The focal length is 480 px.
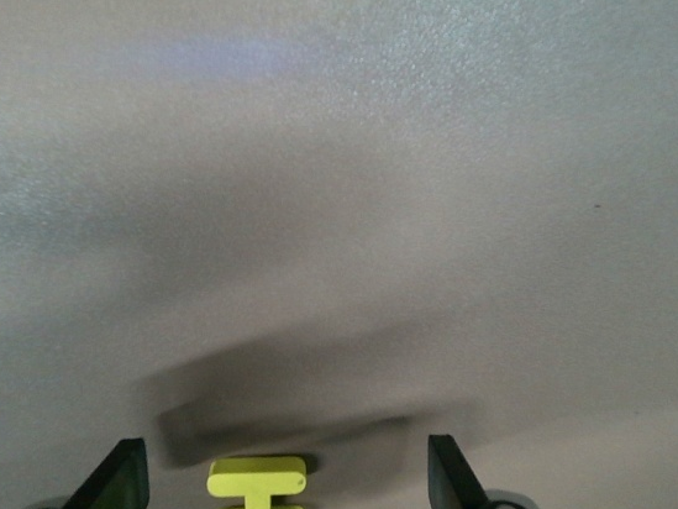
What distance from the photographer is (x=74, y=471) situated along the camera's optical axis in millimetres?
151

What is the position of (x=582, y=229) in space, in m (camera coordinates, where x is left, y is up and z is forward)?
(-0.074, 0.008, 0.148)

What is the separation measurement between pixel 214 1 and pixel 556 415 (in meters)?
0.17

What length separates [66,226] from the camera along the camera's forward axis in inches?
5.20

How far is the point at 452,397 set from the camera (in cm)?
15.8

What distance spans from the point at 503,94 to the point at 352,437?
0.379 feet

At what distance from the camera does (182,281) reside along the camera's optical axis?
0.457 ft

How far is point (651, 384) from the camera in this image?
165 millimetres

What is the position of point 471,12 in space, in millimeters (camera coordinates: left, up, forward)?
(-35, 64, 130)

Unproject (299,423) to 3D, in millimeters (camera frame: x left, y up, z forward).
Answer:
(13, -55, 154)

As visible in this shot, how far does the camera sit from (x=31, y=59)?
12.1cm

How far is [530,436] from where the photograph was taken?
165mm

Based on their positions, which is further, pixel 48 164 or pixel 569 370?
pixel 569 370

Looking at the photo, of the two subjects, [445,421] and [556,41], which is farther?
[445,421]

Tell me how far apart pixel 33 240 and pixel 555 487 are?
191 mm

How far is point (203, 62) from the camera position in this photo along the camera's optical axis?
0.413 feet

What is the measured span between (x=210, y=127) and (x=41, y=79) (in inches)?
1.77

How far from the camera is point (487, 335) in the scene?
0.15m

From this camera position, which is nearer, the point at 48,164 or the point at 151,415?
the point at 48,164

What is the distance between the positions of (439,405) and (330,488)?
0.05 m

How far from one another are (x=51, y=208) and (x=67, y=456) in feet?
0.27
